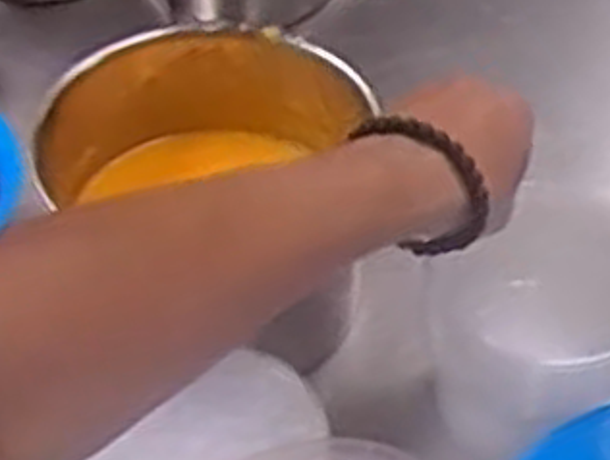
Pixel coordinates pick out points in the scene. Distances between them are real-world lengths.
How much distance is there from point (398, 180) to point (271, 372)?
157 millimetres

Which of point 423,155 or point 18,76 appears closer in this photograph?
point 423,155

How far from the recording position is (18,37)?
940 mm

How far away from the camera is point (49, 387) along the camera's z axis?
1.475ft

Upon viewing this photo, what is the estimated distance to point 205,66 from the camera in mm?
759

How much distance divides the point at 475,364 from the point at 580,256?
0.10m

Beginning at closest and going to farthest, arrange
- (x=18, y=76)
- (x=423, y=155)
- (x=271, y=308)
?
(x=271, y=308) → (x=423, y=155) → (x=18, y=76)

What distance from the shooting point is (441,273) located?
74.7 centimetres

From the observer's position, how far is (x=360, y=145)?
58.6 cm

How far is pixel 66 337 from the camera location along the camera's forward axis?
0.45 meters

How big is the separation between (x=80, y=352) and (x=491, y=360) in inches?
10.82

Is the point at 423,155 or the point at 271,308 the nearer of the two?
the point at 271,308

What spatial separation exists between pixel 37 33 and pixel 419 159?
17.47 inches

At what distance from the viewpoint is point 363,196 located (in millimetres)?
545

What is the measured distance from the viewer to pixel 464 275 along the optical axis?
0.75m

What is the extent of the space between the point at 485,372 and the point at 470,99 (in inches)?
5.39

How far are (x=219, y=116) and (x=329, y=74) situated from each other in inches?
2.58

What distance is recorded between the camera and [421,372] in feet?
2.48

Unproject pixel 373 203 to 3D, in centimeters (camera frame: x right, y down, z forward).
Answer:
(2.7, -1.0, 55.0)

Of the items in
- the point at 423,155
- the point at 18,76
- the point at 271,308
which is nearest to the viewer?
the point at 271,308

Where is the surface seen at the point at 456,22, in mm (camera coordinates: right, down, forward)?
(107, -147, 978)

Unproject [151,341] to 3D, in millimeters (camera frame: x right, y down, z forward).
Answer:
(-52, 37, 479)
